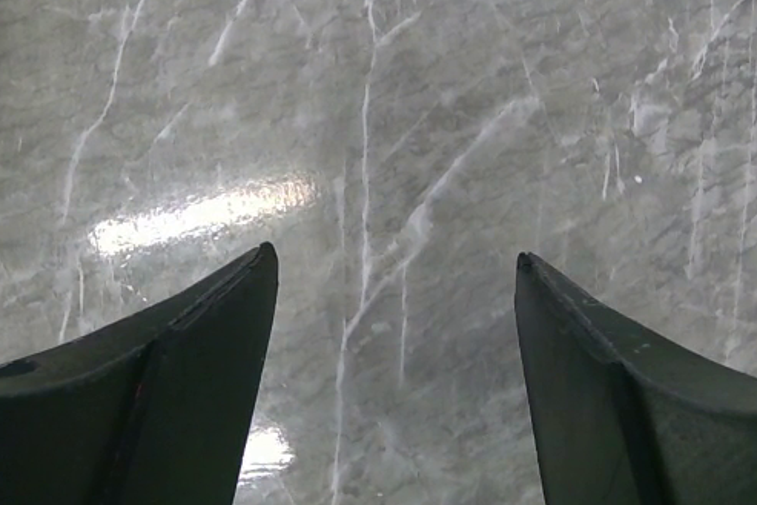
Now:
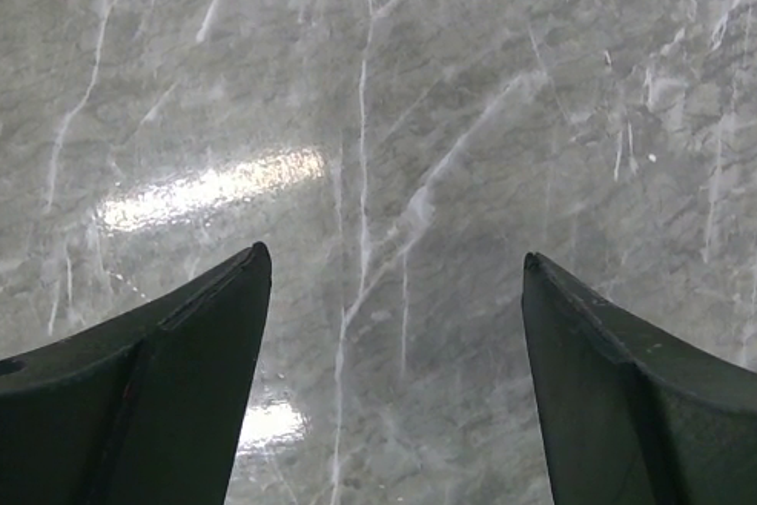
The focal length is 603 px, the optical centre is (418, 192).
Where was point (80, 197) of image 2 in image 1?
[94, 210]
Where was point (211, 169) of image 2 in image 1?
[220, 185]
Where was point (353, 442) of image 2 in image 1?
[353, 451]
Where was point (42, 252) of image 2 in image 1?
[55, 263]
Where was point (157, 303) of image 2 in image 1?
on the gripper
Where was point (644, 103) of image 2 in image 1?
[630, 128]
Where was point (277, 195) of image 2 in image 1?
[282, 211]
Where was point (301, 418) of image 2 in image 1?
[303, 426]
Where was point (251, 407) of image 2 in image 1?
[256, 411]
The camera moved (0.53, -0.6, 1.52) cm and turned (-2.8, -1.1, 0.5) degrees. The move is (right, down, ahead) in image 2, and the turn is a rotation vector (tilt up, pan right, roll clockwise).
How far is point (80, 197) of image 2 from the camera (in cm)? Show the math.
Match in image 1: (94, 210)
Lens distortion: small
With the camera's turn undone = (94, 210) rotated by (2.8, 1.1, -0.5) degrees = (109, 183)
Parallax in x = 109 - 80 = 29 px
Pixels from centre = 109 - 418 = -309 px
Depth = (focal length * move right - pixels from centre * move ahead) / parallax = (603 * 0.53 - (-309) * 1.52) / 29 = (319.59 - (-469.68)) / 29 = 789.27 / 29 = 27.2 cm
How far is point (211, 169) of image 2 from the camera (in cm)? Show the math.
Match in image 1: (220, 185)
Lens distortion: small
With the camera's turn undone = (220, 185) rotated by (2.8, 1.1, -0.5) degrees = (232, 157)
Parallax in x = 232 - 211 = 21 px
Pixels from centre = 232 - 418 = -186 px
Depth = (focal length * move right - pixels from centre * move ahead) / parallax = (603 * 0.53 - (-186) * 1.52) / 21 = (319.59 - (-282.72)) / 21 = 602.31 / 21 = 28.7 cm
